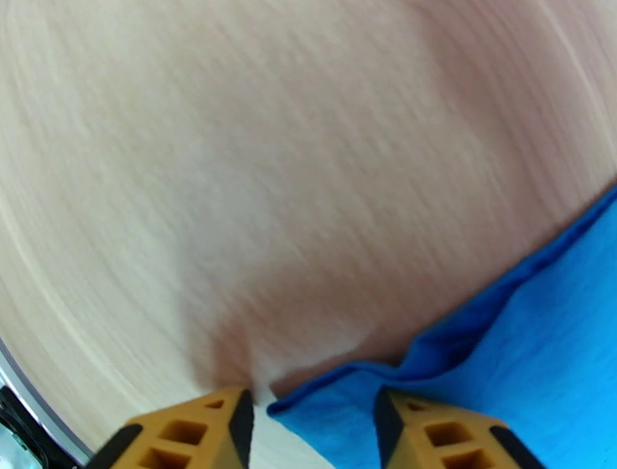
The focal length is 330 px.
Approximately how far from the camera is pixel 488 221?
72 millimetres

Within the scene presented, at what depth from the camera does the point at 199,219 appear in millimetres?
78

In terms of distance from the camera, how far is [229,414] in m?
0.071

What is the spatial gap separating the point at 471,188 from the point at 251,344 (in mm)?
69

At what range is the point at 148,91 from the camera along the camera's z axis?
70 millimetres

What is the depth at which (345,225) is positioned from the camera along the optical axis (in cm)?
7.5

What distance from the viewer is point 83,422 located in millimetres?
114

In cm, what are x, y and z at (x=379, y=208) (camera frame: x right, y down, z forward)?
(1.6, -0.6, 7.3)

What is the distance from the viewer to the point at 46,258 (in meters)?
0.087

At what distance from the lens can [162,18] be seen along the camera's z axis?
0.211ft

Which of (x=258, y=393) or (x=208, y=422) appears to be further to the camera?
(x=258, y=393)

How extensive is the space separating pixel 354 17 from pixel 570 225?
0.078m

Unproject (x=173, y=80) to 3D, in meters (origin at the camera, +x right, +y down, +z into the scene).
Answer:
(-0.033, -0.038, 0.069)

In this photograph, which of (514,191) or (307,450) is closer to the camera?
(514,191)

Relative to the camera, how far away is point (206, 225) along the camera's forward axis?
0.078m

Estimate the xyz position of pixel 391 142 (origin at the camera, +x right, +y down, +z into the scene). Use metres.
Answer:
(0.018, -0.020, 0.069)

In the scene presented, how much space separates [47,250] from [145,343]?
0.049 m

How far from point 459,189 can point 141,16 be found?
0.307ft

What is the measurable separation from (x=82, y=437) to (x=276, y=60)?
20.0 centimetres

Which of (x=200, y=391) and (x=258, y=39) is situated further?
(x=200, y=391)

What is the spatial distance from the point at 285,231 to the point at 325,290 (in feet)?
0.057
